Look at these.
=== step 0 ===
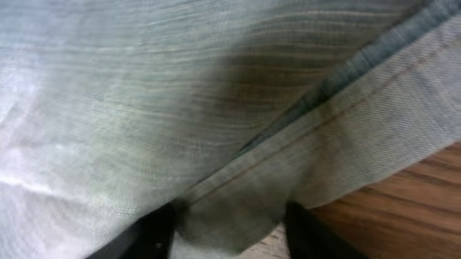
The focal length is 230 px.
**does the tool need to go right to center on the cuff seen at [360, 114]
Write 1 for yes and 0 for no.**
1

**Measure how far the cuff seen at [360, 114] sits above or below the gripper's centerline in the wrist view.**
Up: 1.6 inches

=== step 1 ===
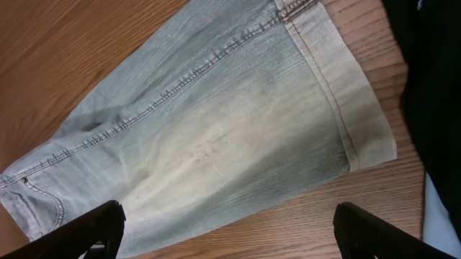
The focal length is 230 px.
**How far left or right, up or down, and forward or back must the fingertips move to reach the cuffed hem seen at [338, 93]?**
Right: 4.0 inches, up: 0.4 inches and forward: 5.4 inches

